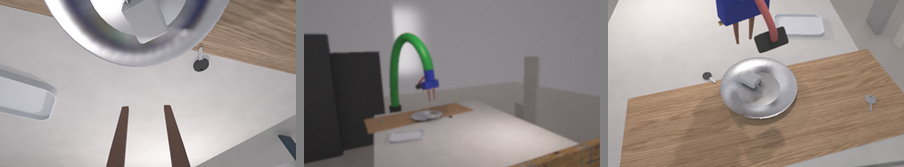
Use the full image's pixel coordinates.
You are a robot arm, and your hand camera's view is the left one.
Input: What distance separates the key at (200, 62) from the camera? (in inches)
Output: It's roughly 9.3 inches from the lens.
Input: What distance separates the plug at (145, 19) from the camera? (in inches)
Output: It's roughly 6.4 inches from the lens.
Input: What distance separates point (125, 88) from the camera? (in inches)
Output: It's roughly 10.8 inches from the lens.
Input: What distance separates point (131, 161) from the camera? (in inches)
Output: It's roughly 22.2 inches from the lens.
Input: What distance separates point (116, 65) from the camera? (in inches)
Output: It's roughly 9.2 inches from the lens.
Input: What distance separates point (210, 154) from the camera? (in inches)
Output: It's roughly 22.1 inches from the lens.
